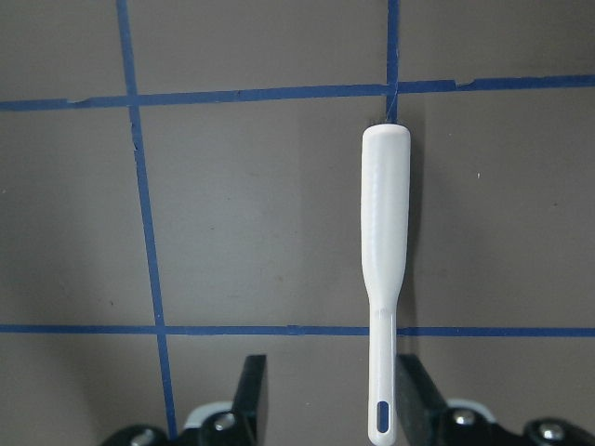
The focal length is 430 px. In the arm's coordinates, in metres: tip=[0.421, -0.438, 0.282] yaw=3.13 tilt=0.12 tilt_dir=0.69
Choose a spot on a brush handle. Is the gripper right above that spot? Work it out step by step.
Brush handle: at (387, 141)
Where the gripper would land: (337, 236)
Gap right in the image ~ 0.040 m
Gap up in the image ~ 0.089 m
Image right, in the arm's axes = (cos(yaw), sin(yaw)) = (cos(3.13), sin(3.13)) = (-1.000, 0.012)
Image up, in the arm's axes = (-sin(yaw), cos(yaw)) = (-0.012, -1.000)
Move = gap right * image right + gap up * image up = 0.040 * (-1.000, 0.012) + 0.089 * (-0.012, -1.000) = (-0.041, -0.089) m
Goal = tip + move = (0.421, -0.438) + (-0.041, -0.089) = (0.380, -0.527) m
Length of the move = sqrt((-0.041)**2 + (-0.089)**2) = 0.098 m
Lined up (within 0.02 m)? 0.098 >= 0.02, so no
